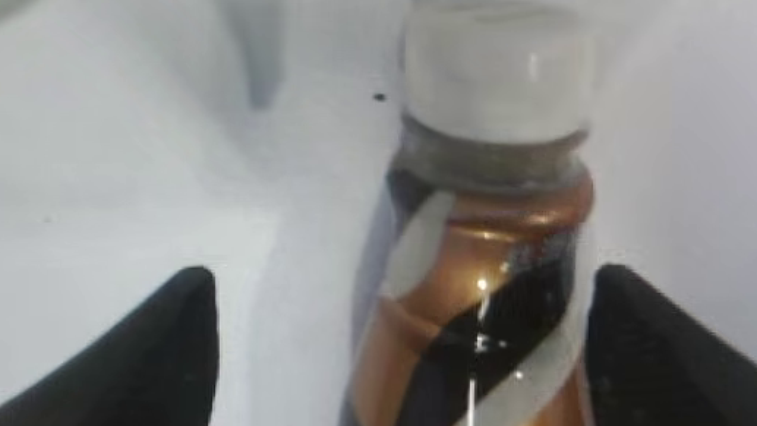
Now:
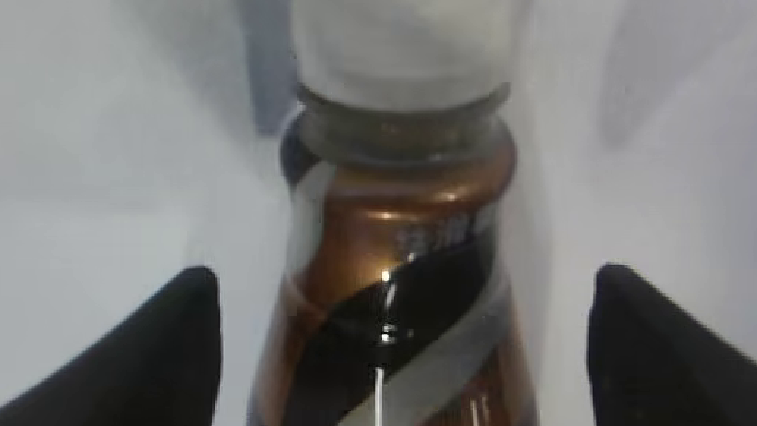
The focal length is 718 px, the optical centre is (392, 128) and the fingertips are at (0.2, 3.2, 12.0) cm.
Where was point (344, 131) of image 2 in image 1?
[456, 161]
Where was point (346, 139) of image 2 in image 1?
[457, 168]
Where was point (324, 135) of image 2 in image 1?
[435, 165]
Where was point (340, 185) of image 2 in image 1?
[456, 207]
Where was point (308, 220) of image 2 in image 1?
[420, 242]
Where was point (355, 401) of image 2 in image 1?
[461, 410]
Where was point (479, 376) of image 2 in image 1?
[560, 388]
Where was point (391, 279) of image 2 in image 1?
[485, 294]
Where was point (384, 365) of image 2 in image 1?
[477, 375]
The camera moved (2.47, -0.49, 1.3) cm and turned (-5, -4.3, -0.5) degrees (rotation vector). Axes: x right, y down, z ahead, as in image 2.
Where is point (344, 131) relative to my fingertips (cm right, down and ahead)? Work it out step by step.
Same point in image 1: (456, 161)
Lens distortion: small
Without the rotation = (456, 161) rotated by (5, 4.3, 0.5) degrees = (511, 99)
Parallax in x = 511 - 344 = 167 px
Pixels from centre = 511 - 392 = 119 px
Depth = (focal length · move right - pixels from centre · move ahead) / parallax = (718 · 2.47 - 119 · 1.3) / 167 = (1773.46 - 154.7) / 167 = 1618.76 / 167 = 9.7 cm
Right of the camera = (x - centre x) · depth / focal length = (344 - 392) · 9.7 / 718 = -0.6 cm
Down from the camera = (y - centre y) · depth / focal length = (131 - 128) · 9.7 / 718 = 0.0 cm
From the fingertips = (right, down, depth) - fingertips = (-0.6, 0.0, 9.7) - (0.2, 3.2, 12.0) = (-0.8, -3.2, -2.3) cm
Would the fingertips close on that exact spot? no
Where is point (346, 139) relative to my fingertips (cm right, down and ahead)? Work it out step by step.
Same point in image 1: (457, 168)
Lens distortion: small
Without the rotation = (457, 168) rotated by (5, 4.3, 0.5) degrees = (512, 106)
Parallax in x = 512 - 346 = 166 px
Pixels from centre = 512 - 392 = 120 px
Depth = (focal length · move right - pixels from centre · move ahead) / parallax = (718 · 2.47 - 120 · 1.3) / 166 = (1773.46 - 156) / 166 = 1617.46 / 166 = 9.7 cm
Right of the camera = (x - centre x) · depth / focal length = (346 - 392) · 9.7 / 718 = -0.6 cm
Down from the camera = (y - centre y) · depth / focal length = (139 - 128) · 9.7 / 718 = 0.1 cm
From the fingertips = (right, down, depth) - fingertips = (-0.6, 0.1, 9.7) - (0.2, 3.2, 12.0) = (-0.8, -3.1, -2.3) cm
Would the fingertips close on that exact spot? no
